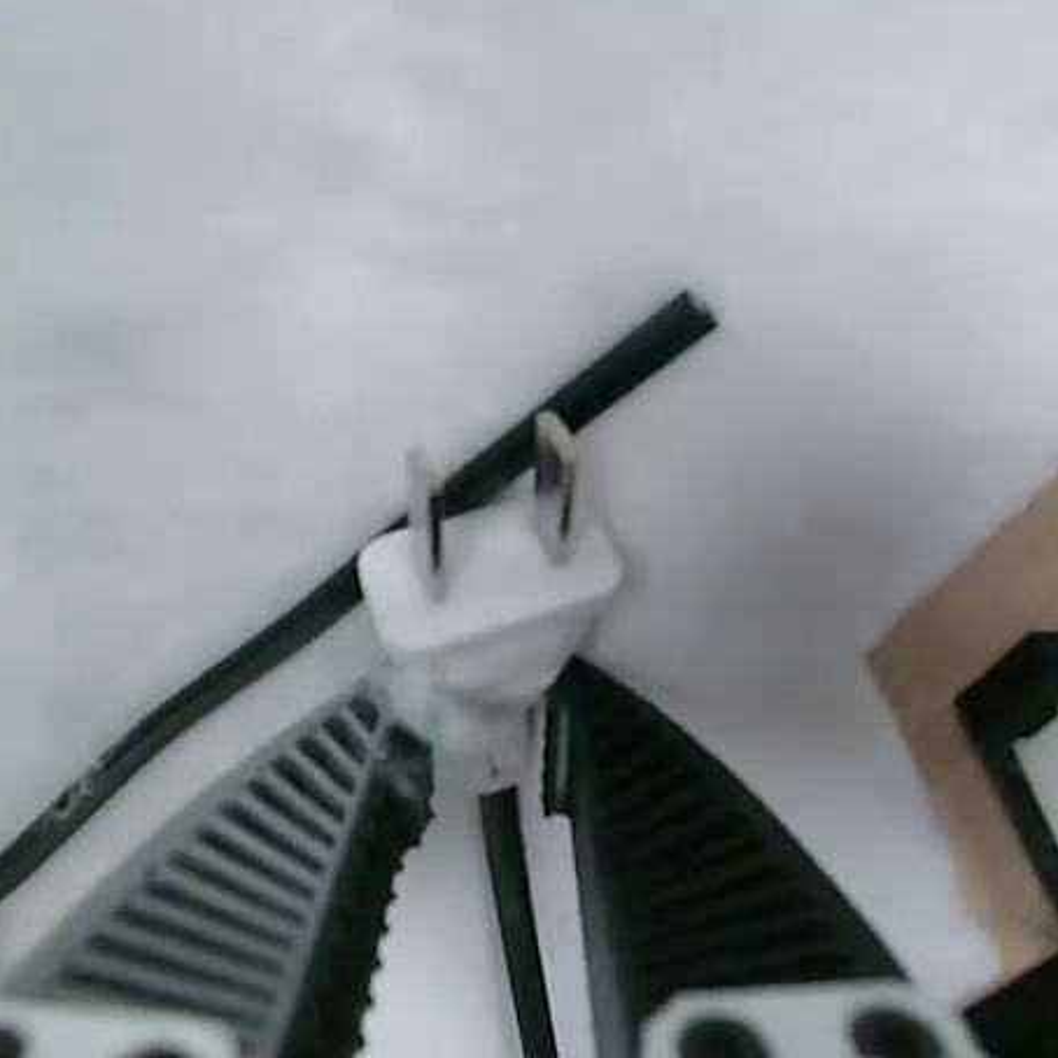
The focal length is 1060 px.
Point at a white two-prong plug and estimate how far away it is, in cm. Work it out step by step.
Pixel: (483, 597)
Edge pixels: (382, 644), (620, 570)
Size in pixels = sqrt((620 - 382)^2 + (644 - 570)^2) = 249 px
Real size ≈ 2.6 cm
Distance = focal length * real size / size in pixels = 1060 * 2.6 / 249 = 11.1 cm
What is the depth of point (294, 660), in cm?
13.1
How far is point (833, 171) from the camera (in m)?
0.09
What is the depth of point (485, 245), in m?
0.10
